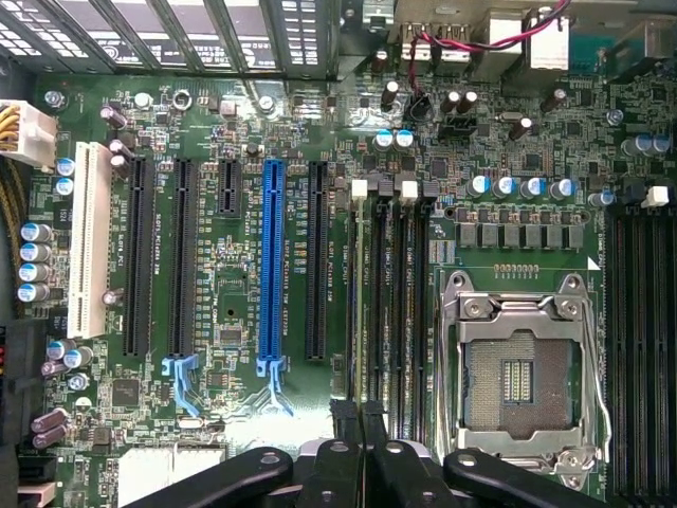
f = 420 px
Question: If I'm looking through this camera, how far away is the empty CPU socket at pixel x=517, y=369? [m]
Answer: Close to 0.195 meters.

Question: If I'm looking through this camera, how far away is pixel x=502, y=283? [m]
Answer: Close to 0.199 meters.

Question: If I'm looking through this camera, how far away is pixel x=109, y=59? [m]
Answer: Close to 0.186 meters.

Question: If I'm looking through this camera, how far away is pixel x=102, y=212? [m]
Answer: Close to 0.187 meters.

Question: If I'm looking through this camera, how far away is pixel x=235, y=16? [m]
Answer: Close to 0.155 meters.

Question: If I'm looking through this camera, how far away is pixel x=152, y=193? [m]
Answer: Close to 0.194 meters.

